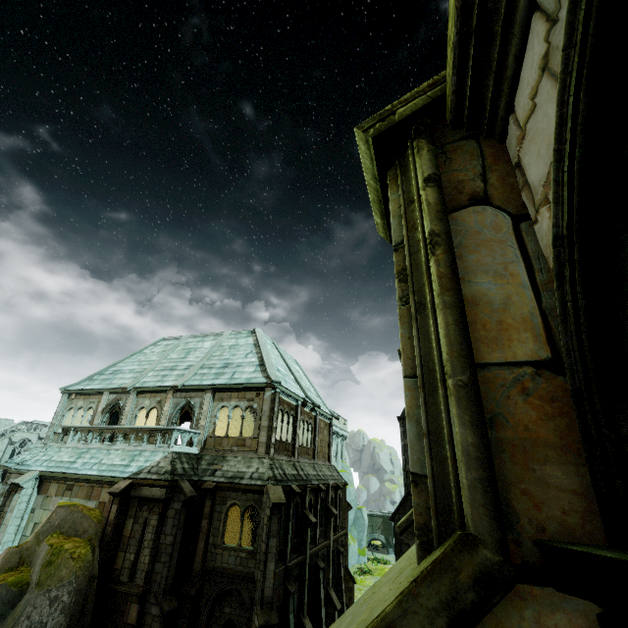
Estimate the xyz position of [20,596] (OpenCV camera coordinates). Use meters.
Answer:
(-10.52, 10.10, 11.24)

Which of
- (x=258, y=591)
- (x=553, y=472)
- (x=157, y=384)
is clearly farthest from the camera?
(x=157, y=384)

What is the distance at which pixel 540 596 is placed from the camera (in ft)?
2.99

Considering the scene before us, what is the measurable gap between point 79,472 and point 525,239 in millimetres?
22498

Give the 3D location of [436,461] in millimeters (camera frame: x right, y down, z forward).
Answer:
(470, 569, 1209)

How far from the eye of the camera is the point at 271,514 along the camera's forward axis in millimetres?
14586

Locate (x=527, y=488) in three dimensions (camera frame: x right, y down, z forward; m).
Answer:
(0.70, 0.57, 1.03)

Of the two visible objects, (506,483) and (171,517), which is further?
(171,517)

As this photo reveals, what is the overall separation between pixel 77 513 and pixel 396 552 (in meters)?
18.1

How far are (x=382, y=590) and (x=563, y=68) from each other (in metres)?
1.91

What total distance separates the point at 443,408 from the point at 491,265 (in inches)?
26.7

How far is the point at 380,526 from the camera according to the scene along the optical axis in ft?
151

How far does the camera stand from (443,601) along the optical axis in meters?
0.91

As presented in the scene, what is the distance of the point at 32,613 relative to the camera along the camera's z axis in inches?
426

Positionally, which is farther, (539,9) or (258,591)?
(258,591)

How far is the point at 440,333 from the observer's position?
1300 mm

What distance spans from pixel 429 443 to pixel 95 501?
2117 cm

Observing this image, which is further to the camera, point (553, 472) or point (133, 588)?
point (133, 588)

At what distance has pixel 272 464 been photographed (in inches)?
677

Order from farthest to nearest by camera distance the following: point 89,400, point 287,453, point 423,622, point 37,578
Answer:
point 89,400
point 287,453
point 37,578
point 423,622

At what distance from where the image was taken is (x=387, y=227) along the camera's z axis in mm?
2490

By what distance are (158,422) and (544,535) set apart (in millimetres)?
23905

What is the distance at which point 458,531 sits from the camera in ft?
3.39
